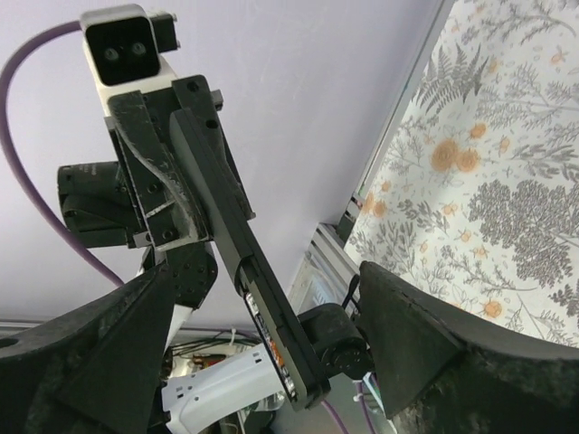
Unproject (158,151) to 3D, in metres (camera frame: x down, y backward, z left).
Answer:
(-0.037, -0.218, 0.074)

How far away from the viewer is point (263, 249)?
799 millimetres

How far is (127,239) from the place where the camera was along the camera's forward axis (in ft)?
1.069

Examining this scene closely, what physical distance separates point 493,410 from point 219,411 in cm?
45.3

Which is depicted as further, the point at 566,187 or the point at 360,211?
the point at 360,211

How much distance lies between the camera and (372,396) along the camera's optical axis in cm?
59.4

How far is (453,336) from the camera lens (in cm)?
7.9

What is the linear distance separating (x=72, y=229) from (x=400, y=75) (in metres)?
0.590

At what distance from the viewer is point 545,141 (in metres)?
0.429

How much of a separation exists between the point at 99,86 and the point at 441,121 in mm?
463

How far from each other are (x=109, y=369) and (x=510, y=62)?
54.6cm

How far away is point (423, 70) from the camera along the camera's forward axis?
2.035 ft

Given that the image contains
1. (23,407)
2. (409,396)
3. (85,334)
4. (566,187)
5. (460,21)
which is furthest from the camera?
(460,21)

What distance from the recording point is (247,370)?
462mm

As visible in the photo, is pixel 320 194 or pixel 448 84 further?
pixel 320 194

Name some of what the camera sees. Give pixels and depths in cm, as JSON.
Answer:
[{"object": "remote", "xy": [266, 293], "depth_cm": 14.6}]

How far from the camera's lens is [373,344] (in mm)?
132

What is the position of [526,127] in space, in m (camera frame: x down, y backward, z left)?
(-0.100, -0.451, -0.266)
